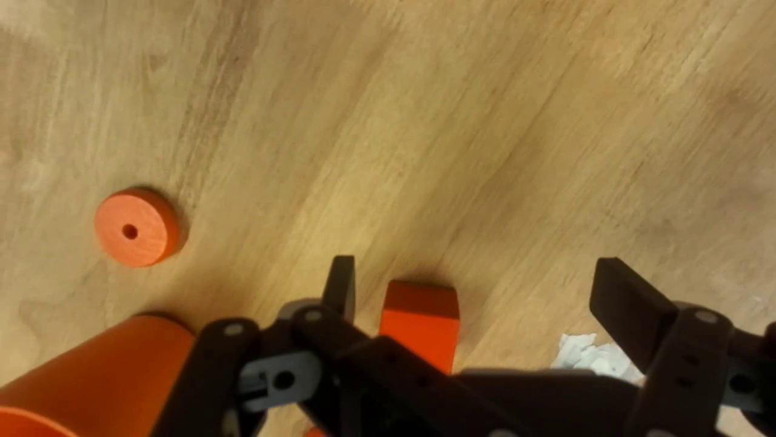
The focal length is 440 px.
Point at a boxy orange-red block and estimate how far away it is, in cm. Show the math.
Pixel: (421, 317)
Edges: (380, 319), (457, 332)
Size in pixels = sqrt((457 - 380)^2 + (332 - 319)^2) = 78 px
Actual size: about 3.3 cm
Depth = focal length * actual size / size in pixels = 440 * 3.3 / 78 = 18.6 cm
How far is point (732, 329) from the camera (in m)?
0.112
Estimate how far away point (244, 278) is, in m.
0.219
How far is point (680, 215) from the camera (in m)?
0.188
